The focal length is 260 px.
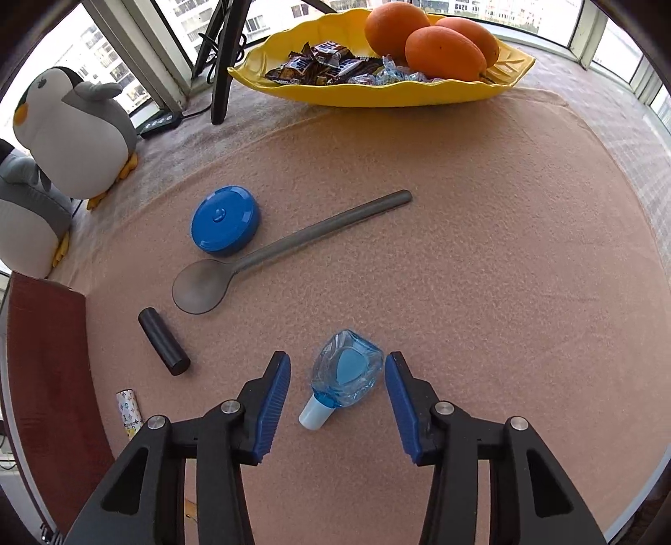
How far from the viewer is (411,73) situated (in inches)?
6.01

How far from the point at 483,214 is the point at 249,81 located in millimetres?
197

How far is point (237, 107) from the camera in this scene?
0.681 ft

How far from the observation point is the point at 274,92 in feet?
0.462

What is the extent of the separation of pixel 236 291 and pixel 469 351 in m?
0.143

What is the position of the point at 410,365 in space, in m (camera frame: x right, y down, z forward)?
(0.040, 0.040, 0.132)

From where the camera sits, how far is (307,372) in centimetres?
13.7

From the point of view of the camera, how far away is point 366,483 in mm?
118

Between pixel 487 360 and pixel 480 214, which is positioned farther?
pixel 480 214

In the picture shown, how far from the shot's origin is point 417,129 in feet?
0.552

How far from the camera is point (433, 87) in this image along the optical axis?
0.382 feet

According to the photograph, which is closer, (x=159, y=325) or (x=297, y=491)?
(x=297, y=491)

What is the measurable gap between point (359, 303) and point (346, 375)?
4.0 centimetres

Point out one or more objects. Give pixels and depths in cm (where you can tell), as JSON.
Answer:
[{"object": "grey spoon", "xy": [289, 247], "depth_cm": 15.4}, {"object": "yellow dish", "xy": [420, 94], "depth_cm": 12.7}, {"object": "blue round case", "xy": [224, 220], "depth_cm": 15.2}, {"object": "small patterned tube", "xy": [128, 411]}, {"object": "black cylinder", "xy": [164, 342], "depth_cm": 13.8}, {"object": "small clear blue bottle", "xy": [346, 380]}]

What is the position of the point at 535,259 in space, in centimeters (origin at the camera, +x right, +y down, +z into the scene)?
(13.2, -2.1, 13.4)

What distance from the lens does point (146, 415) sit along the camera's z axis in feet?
0.464

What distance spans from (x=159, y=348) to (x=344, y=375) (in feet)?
0.397
